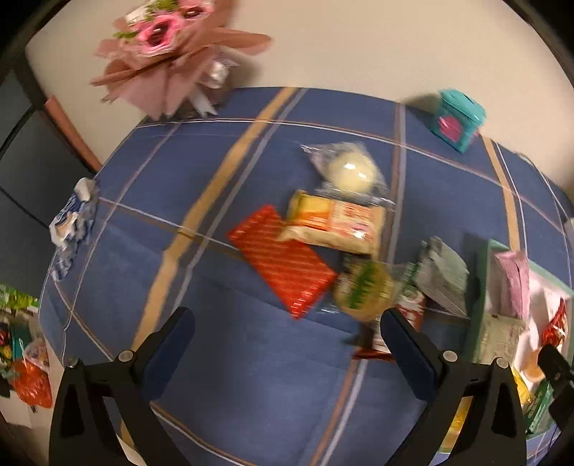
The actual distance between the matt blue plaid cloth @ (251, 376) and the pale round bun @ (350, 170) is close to 227 millimeters.
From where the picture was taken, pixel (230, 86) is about 401 millimeters away.
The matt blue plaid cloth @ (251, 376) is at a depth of 178 millimeters.
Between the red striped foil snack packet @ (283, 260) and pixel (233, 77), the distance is 466 millimeters.
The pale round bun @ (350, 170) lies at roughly 214 millimeters from the camera.
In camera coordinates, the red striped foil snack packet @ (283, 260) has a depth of 214 millimeters.
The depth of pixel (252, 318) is 202 millimeters.
